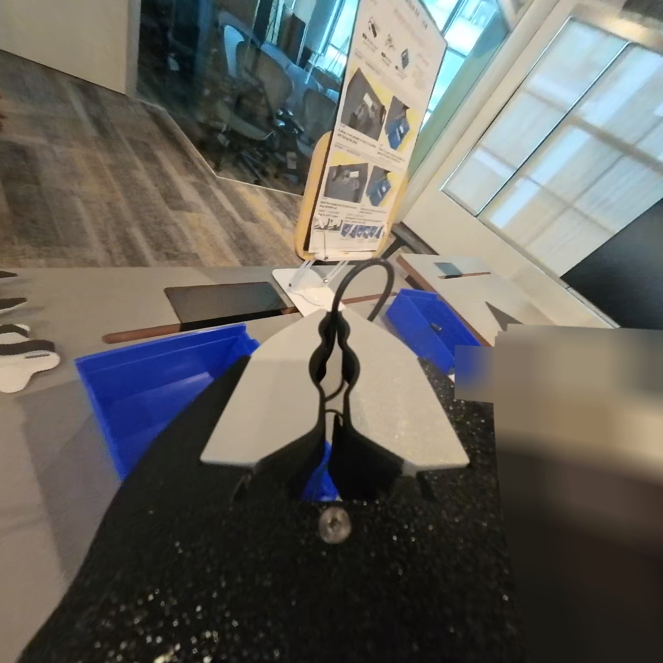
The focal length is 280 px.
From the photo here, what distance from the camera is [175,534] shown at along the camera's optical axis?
0.160ft

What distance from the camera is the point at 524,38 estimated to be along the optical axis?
10.633 ft

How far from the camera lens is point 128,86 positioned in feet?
8.963

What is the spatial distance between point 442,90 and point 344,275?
4661mm

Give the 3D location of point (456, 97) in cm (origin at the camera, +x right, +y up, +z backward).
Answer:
(163.6, 305.3, -363.5)

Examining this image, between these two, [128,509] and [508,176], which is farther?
[508,176]

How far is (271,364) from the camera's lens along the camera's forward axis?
9.2 cm

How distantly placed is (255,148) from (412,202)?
266.0cm

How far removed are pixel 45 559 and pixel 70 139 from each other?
266.1cm

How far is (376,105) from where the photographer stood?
51.5 cm

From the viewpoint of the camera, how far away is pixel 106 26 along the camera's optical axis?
2392mm

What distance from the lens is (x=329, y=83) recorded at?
131.07 inches

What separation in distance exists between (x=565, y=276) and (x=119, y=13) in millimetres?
4479

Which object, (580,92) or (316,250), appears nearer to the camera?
(316,250)

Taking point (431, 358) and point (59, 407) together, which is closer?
point (59, 407)

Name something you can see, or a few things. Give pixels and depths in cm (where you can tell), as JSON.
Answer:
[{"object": "thin black usb cable", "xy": [391, 277]}, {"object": "white stand", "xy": [366, 143], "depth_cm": 54.1}, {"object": "blue bin", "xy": [161, 366], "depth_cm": 39.2}]

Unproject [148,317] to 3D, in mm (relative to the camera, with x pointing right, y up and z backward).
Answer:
(-323, 25, -491)

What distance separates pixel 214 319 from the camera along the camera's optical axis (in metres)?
0.560
